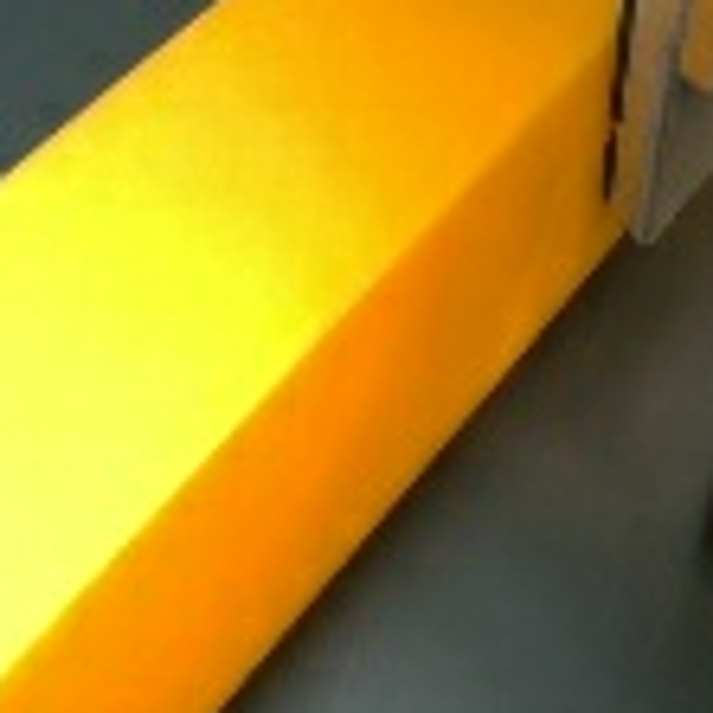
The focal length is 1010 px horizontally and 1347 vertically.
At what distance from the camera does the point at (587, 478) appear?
138 mm

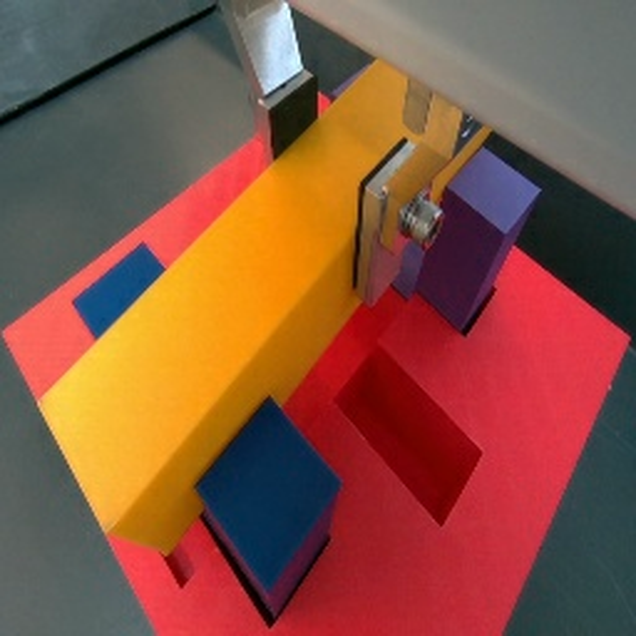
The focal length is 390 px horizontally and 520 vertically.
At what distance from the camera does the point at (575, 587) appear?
200 mm

